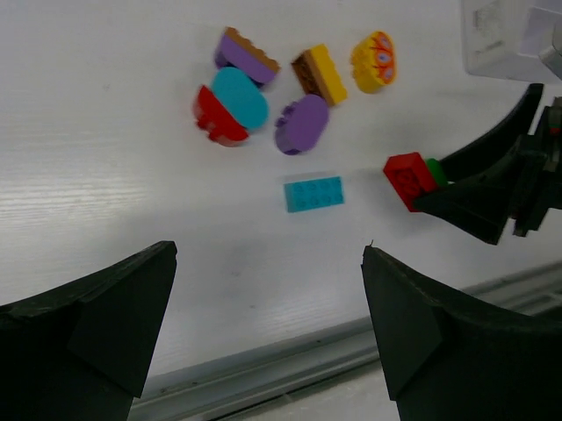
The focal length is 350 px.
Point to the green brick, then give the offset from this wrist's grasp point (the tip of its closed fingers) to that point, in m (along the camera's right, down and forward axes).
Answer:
[435,168], offset (0.160, -0.062, 0.194)

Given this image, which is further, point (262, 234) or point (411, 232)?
point (411, 232)

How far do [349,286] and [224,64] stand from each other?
0.914ft

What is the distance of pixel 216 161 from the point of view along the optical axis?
34.6 centimetres

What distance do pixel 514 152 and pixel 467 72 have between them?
1.024 ft

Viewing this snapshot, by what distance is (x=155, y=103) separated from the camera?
0.32 meters

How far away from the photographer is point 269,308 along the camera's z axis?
368mm

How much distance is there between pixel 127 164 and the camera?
0.31 m

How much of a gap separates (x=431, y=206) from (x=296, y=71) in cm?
20.3

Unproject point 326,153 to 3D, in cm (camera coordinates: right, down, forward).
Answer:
(5.2, -7.0, 39.7)

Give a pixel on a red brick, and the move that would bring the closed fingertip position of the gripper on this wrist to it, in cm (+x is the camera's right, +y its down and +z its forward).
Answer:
[407, 180], offset (12.8, -4.9, 18.3)

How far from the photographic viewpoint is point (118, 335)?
0.10m

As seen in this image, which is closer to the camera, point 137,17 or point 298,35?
point 137,17

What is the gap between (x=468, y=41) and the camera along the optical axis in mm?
481

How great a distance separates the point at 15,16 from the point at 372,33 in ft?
1.12

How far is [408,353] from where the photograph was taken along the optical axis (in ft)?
0.31

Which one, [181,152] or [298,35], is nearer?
[181,152]

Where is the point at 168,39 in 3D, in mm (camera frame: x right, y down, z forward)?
(-108, -167, 328)

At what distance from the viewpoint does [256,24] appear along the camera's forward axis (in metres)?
0.36
